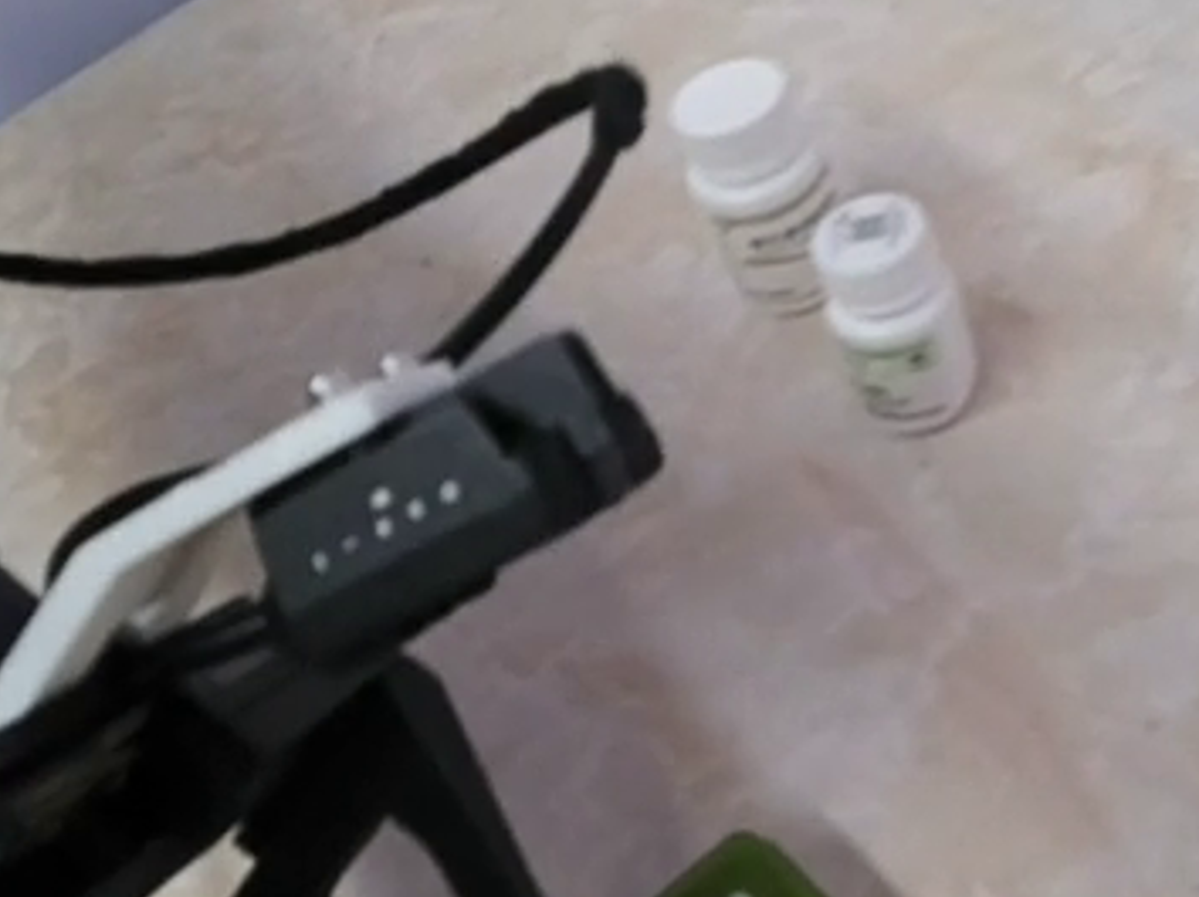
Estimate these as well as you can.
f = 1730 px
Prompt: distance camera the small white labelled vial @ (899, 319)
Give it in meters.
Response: Approx. 0.372 m.

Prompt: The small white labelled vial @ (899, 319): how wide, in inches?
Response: Approx. 1.1 in.

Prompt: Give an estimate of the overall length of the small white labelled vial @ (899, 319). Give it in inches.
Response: Approx. 2.2 in.

